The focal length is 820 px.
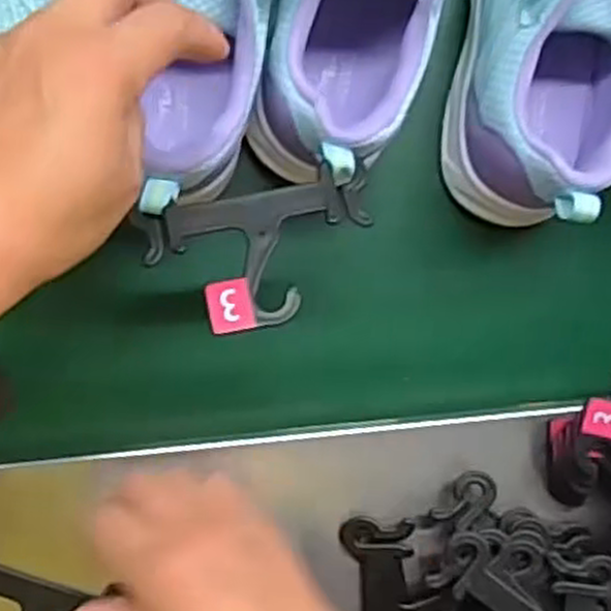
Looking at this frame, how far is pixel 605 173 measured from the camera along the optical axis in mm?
398

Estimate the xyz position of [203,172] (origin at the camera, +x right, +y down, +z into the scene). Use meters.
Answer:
(-0.047, -0.059, 0.367)

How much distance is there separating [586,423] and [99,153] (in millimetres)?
294

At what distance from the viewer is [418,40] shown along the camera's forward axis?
39.1cm

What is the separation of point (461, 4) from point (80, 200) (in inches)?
11.44

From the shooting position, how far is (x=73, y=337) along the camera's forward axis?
431 millimetres

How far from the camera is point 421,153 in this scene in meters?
0.460

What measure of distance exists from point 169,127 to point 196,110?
0.054ft

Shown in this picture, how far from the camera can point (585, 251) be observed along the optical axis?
0.493 m

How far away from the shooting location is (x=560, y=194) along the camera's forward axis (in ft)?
1.301

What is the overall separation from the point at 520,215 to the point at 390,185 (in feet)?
0.225

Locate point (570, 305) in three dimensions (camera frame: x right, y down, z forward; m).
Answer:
(0.152, 0.002, 0.506)

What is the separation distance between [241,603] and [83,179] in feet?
0.592

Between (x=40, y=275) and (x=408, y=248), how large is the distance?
252 millimetres

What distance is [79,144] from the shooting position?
0.241 meters

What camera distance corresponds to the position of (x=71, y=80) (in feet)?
0.791

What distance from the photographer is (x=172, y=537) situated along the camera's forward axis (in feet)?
1.093

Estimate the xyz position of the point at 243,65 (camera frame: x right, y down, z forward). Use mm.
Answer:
(-30, -107, 377)
